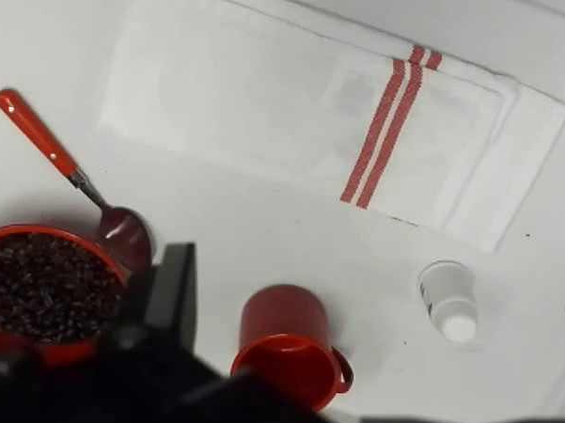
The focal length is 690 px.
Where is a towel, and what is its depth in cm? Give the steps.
Position in the image: (273, 90)
Opposite edges: (118, 40), (538, 170)
Span in the image = sqrt((538 - 118)^2 + (170 - 40)^2) = 440 px
True span ≈ 35.6 cm
Distance = focal length * true span / span in the image = 690 * 35.6 / 440 = 55.8 cm
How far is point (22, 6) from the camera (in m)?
0.534
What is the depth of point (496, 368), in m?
0.648
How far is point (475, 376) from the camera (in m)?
0.651
